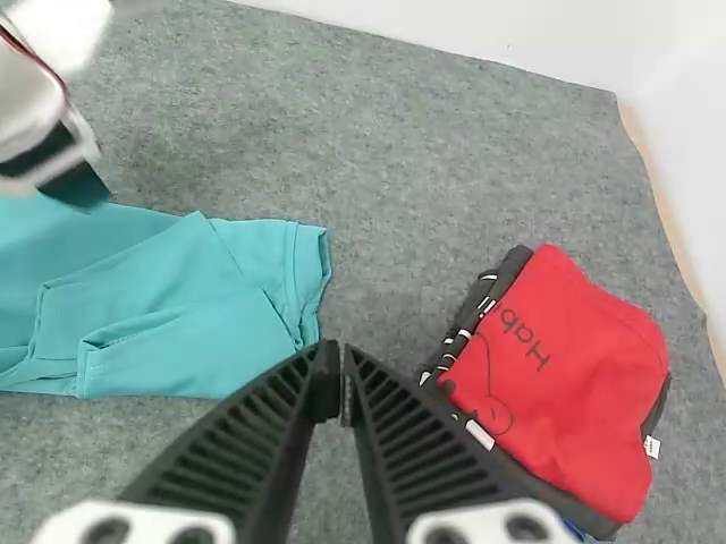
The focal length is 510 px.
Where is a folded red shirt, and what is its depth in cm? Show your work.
Pixel: (557, 375)
Edge pixels: (487, 313), (641, 433)
Size in the image = sqrt((641 - 487)^2 + (433 - 313)^2) = 195 px
Physical size ≈ 13.0 cm
Depth = focal length * physical size / size in the image = 510 * 13.0 / 195 = 34.0 cm
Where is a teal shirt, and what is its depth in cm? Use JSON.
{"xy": [170, 295], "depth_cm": 33.0}
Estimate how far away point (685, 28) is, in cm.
55.3
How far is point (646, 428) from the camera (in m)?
0.366
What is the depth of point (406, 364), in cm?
37.8
